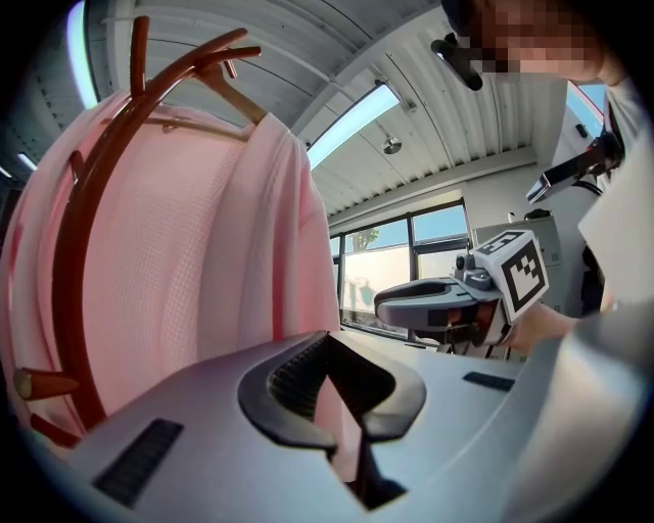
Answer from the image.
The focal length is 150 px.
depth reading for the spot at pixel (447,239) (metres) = 2.15
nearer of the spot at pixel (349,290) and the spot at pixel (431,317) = spot at pixel (431,317)
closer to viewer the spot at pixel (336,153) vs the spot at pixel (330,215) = spot at pixel (336,153)
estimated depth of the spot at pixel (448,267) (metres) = 2.10
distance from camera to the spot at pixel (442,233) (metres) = 2.21
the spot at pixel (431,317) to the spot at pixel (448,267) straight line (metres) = 2.71
